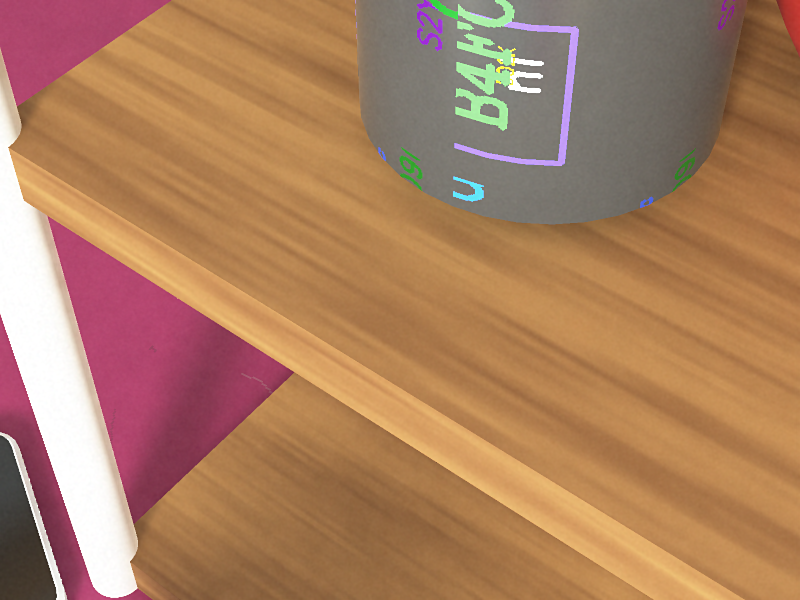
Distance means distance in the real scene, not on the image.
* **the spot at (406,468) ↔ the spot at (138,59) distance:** 17.2 cm.
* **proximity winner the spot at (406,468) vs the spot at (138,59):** The spot at (138,59).
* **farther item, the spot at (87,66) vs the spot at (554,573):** The spot at (554,573).
